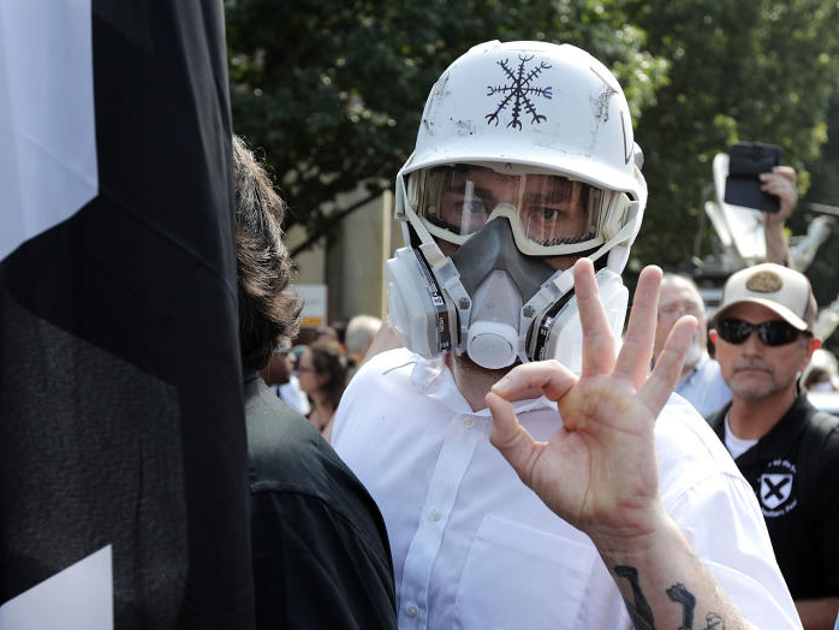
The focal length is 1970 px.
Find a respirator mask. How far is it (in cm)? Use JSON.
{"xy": [501, 262], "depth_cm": 197.4}
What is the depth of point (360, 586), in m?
1.729
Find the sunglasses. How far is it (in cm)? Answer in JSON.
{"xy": [763, 331], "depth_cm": 321.3}
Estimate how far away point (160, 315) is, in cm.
152.2
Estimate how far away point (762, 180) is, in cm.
404.3
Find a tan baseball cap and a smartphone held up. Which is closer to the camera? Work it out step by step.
Tan baseball cap: at (772, 293), depth ≈ 329.0 cm
Smartphone held up: at (749, 174), depth ≈ 408.2 cm
Depths: 329.0 < 408.2
Answer: tan baseball cap
